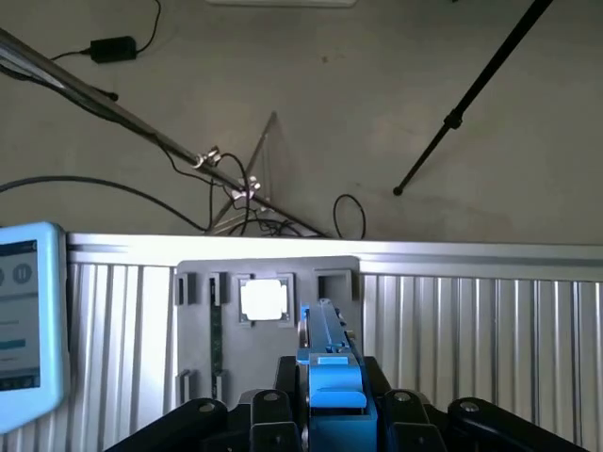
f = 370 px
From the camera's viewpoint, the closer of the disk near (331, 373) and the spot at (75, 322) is the disk near (331, 373).
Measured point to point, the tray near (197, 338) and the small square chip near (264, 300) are 9.2cm apart.
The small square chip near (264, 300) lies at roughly 40.0cm from the camera.
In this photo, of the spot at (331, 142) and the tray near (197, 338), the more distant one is the spot at (331, 142).
